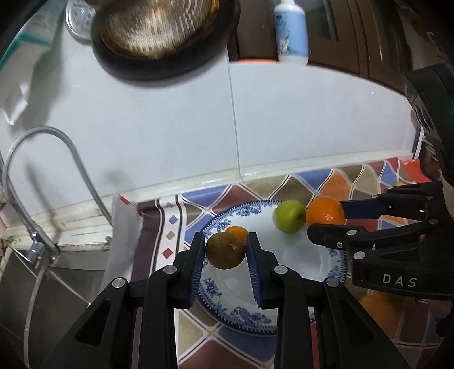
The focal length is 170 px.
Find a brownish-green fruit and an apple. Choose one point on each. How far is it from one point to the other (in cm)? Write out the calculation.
Brownish-green fruit: at (224, 250), depth ≈ 10.6 cm
Apple: at (289, 215), depth ≈ 23.1 cm
Gap across the image ≈ 9.0 cm
Depth gap = 23.1 − 10.6 = 12.5 cm
Distance = √(gap across the image² + depth gap²) = √(9.0² + 12.5²) = 15.4 cm
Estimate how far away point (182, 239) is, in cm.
27.1
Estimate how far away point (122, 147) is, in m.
0.257
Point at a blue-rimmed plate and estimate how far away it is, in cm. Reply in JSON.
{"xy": [226, 295], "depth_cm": 18.2}
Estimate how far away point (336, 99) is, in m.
0.257
